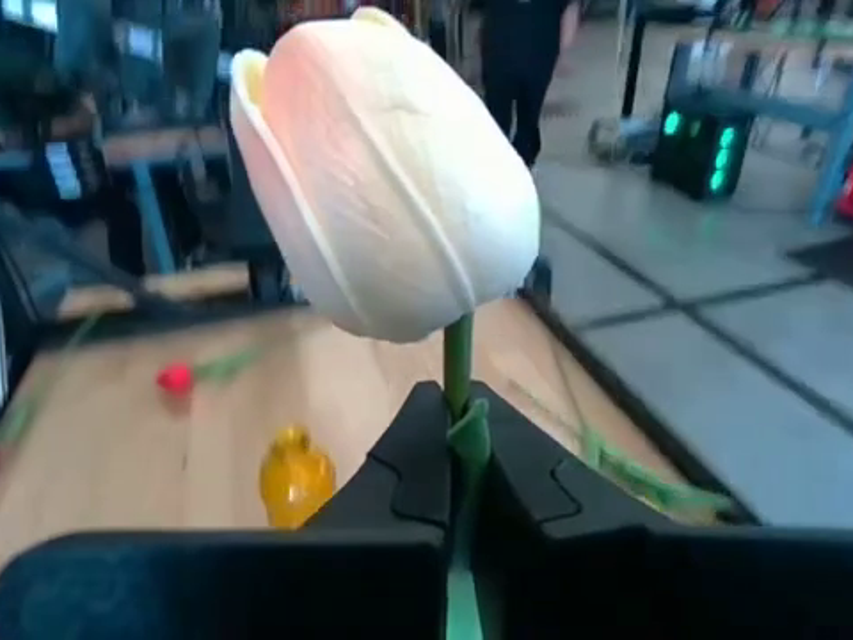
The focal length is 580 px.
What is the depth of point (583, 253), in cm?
289.4
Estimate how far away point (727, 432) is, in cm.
178.4
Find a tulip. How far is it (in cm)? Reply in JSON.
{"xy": [386, 176], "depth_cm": 7.8}
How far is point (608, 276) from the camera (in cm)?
267.7
